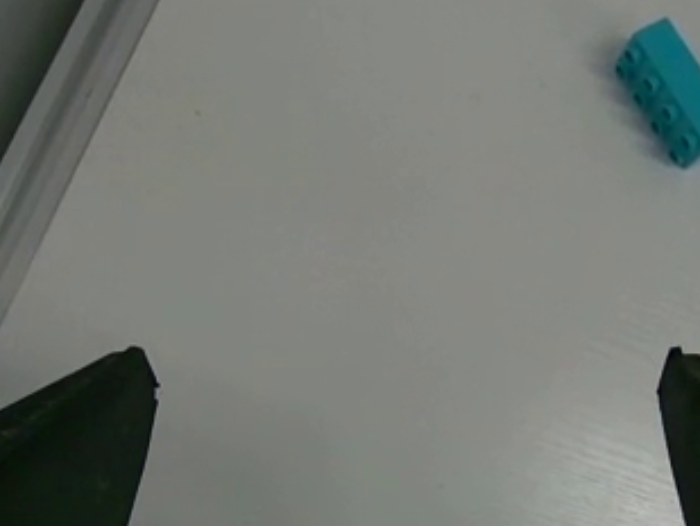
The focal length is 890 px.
Which is farther away in this picture, the point at (3,488) or the point at (374,207)?
a. the point at (3,488) b. the point at (374,207)
b
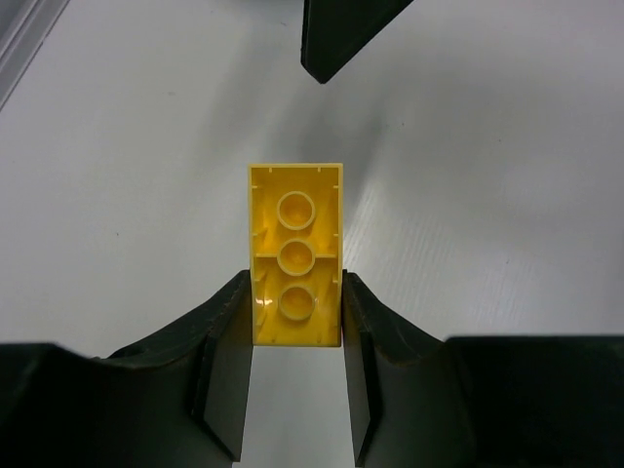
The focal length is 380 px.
Which is farther away in this picture, the point at (182,23) or the point at (295,366)?
a. the point at (182,23) b. the point at (295,366)
a
